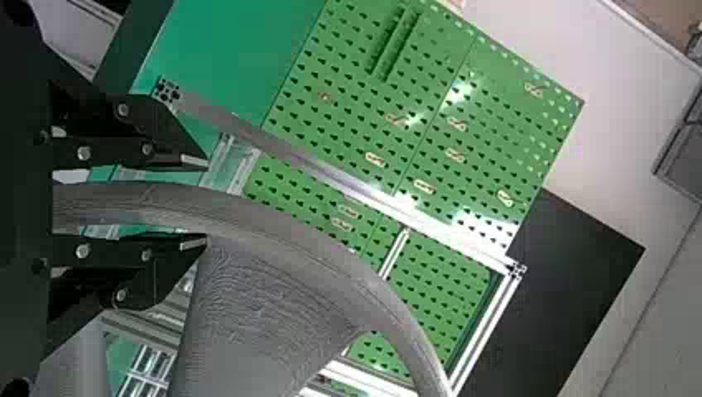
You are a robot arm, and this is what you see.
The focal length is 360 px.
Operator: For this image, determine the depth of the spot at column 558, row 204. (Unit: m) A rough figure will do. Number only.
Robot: 1.42
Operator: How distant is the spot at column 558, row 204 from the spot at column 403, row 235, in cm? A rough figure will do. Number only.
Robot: 96
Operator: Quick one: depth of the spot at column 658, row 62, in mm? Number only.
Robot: 1496
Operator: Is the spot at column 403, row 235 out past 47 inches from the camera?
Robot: nope
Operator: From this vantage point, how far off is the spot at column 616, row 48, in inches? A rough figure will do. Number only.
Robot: 57
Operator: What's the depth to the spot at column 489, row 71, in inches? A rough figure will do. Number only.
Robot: 50
